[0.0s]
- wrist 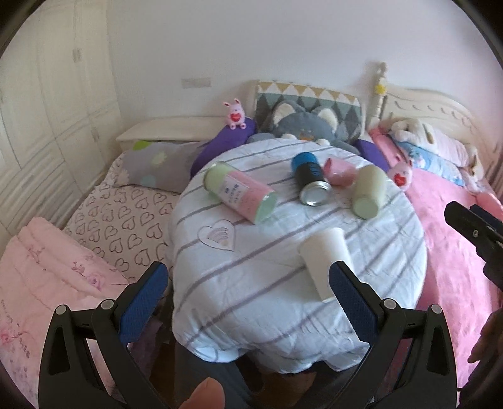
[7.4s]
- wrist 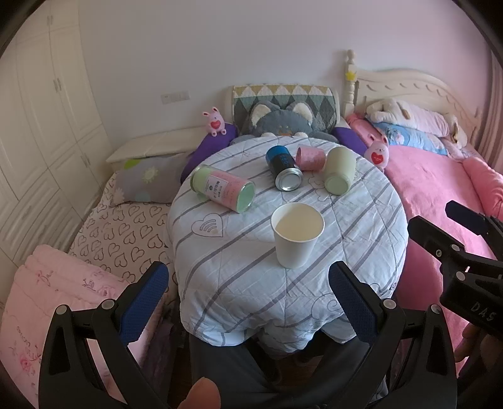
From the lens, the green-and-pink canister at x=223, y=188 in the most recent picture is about 36.2 centimeters away.
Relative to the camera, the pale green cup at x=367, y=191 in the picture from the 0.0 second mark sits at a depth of 31.1 centimeters.
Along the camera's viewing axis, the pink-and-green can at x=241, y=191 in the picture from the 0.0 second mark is 30.9 centimeters out.
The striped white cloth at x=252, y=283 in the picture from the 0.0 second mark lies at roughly 25.5 centimeters from the camera.
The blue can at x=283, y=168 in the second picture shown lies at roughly 39.3 centimeters from the camera.
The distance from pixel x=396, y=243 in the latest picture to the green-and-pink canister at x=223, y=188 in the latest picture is 35.3 centimeters.
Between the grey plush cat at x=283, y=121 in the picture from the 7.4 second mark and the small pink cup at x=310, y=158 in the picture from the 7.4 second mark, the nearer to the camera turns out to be the small pink cup.
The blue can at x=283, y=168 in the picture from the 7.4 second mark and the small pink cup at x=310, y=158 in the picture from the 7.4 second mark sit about 9.3 centimeters from each other.
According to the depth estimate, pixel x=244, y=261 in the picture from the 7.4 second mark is 30.5 centimeters from the camera.
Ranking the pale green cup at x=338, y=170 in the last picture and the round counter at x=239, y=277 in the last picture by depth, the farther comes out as the pale green cup.
